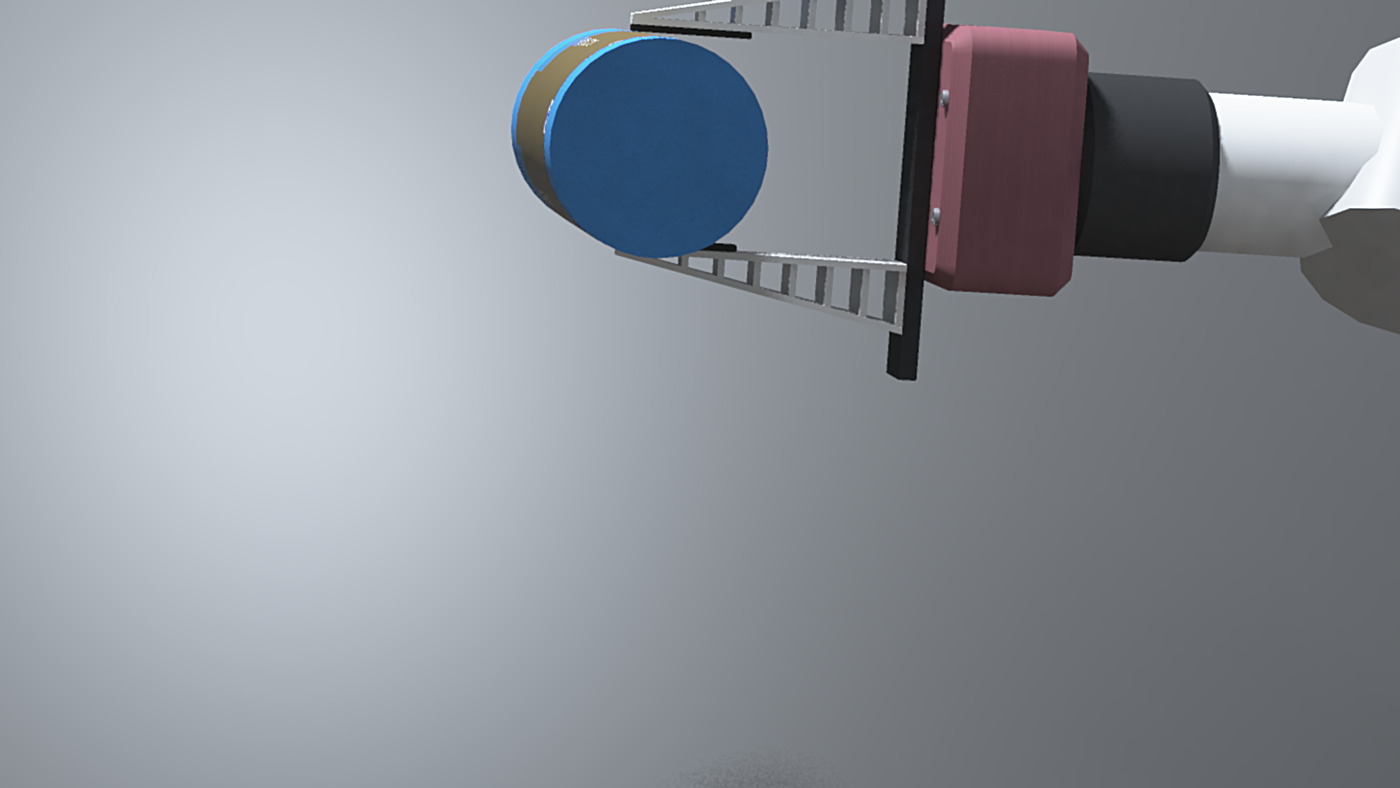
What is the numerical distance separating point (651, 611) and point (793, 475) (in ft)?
0.24

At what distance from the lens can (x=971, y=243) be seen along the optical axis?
116.3 centimetres

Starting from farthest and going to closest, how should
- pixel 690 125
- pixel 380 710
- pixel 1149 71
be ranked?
pixel 1149 71
pixel 380 710
pixel 690 125

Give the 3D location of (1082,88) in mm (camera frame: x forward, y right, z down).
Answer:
(1165, 110, -88)

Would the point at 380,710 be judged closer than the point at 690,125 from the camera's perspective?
No

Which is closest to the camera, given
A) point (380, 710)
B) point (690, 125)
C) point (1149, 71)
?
point (690, 125)

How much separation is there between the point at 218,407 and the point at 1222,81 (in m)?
0.39

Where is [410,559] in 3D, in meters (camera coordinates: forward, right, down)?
(1.377, -0.098, 0.056)

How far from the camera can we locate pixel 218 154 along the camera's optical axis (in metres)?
1.47

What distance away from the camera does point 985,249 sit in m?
1.16

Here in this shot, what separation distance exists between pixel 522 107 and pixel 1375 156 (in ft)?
0.82

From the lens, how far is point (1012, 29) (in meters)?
1.17

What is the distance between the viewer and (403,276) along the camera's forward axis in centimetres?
143.9

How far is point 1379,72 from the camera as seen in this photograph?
3.957 feet

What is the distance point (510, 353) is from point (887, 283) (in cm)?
25.8

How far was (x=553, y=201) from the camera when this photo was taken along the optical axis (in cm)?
113.1

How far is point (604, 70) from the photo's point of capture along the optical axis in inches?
42.89

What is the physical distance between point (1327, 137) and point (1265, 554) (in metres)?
0.24

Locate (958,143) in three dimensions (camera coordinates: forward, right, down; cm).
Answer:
(116.1, 7.4, -7.2)

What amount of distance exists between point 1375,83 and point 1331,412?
23.7cm

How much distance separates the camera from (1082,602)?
1.38m

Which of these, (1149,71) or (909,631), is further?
(1149,71)
